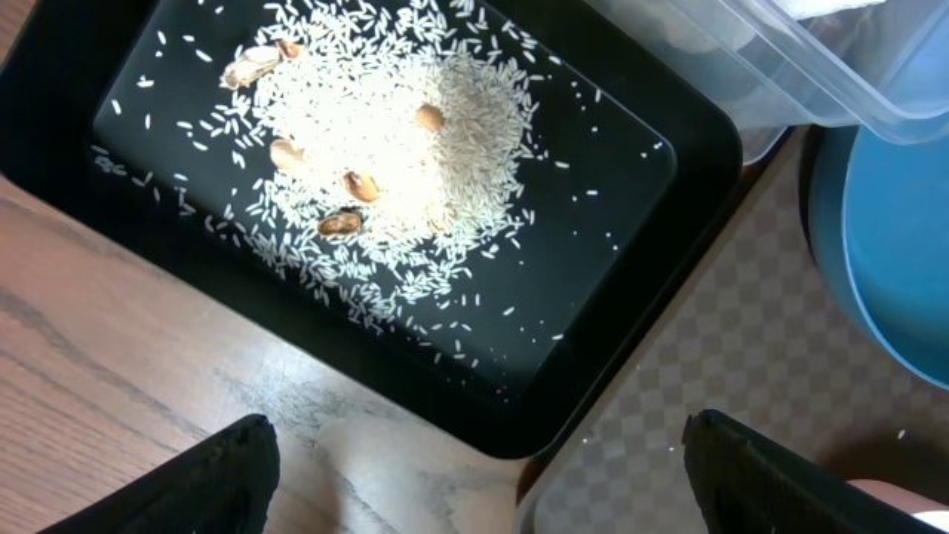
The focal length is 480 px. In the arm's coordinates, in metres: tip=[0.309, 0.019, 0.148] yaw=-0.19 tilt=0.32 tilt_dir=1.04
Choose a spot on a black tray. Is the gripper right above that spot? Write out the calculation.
Black tray: at (506, 402)
Where the gripper would land: (442, 287)
Offset right in the image ≈ 0.035 m
Offset up in the image ≈ -0.064 m
Image right, in the arm's axes = (cos(yaw), sin(yaw)) = (cos(-0.19), sin(-0.19)) = (0.982, -0.189)
Image up, in the arm's axes = (-sin(yaw), cos(yaw)) = (0.189, 0.982)
Move = offset right × image right + offset up × image up = 0.035 × (0.982, -0.189) + (-0.064) × (0.189, 0.982) = (0.022, -0.069) m
Goal = tip + move = (0.309, 0.019) + (0.022, -0.069) = (0.331, -0.050) m
Length of the move = √(0.022² + (-0.069)²) = 0.072 m
Lined up (within 0.02 m)? 0.072 ≥ 0.02, so no
